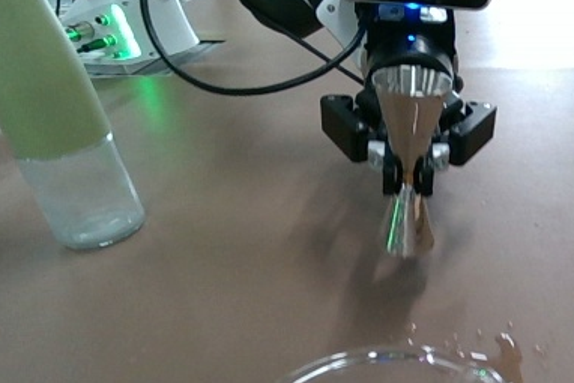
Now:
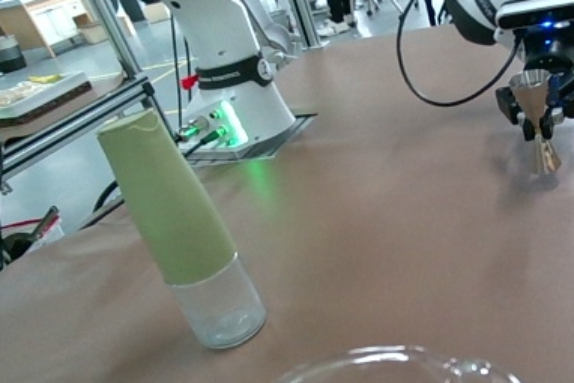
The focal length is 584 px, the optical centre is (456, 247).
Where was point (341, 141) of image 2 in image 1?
[250, 66]
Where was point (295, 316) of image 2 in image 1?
[180, 219]
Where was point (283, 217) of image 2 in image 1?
[175, 128]
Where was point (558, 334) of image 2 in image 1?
[481, 243]
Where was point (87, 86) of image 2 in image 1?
out of view
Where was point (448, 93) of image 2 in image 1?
hidden
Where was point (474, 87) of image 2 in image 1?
hidden
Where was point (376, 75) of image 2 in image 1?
hidden
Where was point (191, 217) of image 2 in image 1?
[53, 74]
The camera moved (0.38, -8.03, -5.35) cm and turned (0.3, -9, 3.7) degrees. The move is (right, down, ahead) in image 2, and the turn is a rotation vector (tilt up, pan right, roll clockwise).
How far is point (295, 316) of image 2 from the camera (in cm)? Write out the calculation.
Same point in image 1: (180, 219)
Lens distortion: small
With the camera's turn undone = (180, 219) rotated by (-0.3, 9, -3.7) degrees = (284, 238)
Parallax in y = 238 − 316 = -78 px
Pixels from centre = 238 − 247 = -9 px
Depth = (focal length × move down − pixels from centre × move ahead) / parallax = (584 × (-8.03) − (-9) × (-5.35)) / (-78) = (-4689.52 − 48.15) / (-78) = -4737.67 / (-78) = 60.7 cm
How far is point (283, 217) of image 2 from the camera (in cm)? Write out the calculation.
Same point in image 1: (175, 128)
Lens distortion: small
With the camera's turn undone = (175, 128) rotated by (-0.3, 9, -3.7) degrees = (275, 153)
Parallax in y = 153 − 217 = -64 px
Pixels from centre = 153 − 247 = -94 px
Depth = (focal length × move down − pixels from centre × move ahead) / parallax = (584 × (-8.03) − (-94) × (-5.35)) / (-64) = (-4689.52 − 502.9) / (-64) = -5192.42 / (-64) = 81.1 cm
